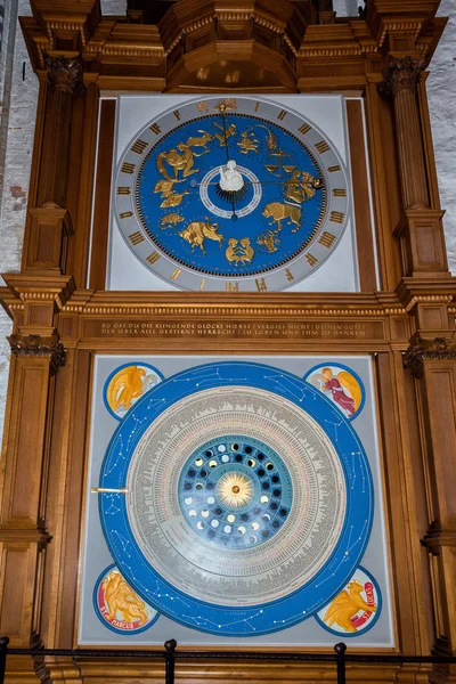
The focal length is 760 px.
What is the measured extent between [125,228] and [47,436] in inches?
81.0

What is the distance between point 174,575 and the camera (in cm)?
580

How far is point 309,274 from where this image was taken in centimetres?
677

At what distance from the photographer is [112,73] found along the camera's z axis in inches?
295

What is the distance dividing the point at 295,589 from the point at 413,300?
2493 mm

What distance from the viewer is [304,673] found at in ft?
18.2

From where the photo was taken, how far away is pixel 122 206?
7.00m

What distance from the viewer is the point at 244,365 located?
643cm

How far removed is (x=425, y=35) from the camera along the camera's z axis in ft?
24.2

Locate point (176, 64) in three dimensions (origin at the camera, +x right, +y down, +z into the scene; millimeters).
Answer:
(-498, -2665, 7301)

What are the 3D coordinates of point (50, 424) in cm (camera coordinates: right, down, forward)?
(-142, 66, 610)

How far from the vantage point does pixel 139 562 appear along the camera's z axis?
5828 millimetres

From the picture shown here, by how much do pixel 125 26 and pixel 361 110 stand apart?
2.46m

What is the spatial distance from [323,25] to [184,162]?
6.44 feet

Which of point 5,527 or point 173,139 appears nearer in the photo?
point 5,527

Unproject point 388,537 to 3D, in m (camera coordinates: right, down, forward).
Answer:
(1.24, 1.52, 5.91)

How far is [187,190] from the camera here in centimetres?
709

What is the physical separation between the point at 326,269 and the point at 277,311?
0.65m

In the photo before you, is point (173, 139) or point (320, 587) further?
point (173, 139)

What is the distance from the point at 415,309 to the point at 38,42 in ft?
14.2
